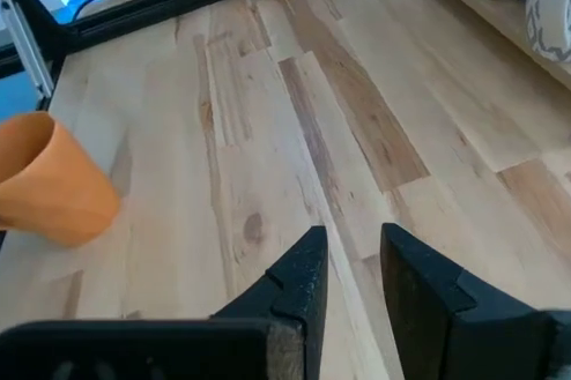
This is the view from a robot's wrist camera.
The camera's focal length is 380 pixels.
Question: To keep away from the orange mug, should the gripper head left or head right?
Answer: Right.

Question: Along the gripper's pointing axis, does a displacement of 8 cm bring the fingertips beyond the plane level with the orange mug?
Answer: No.

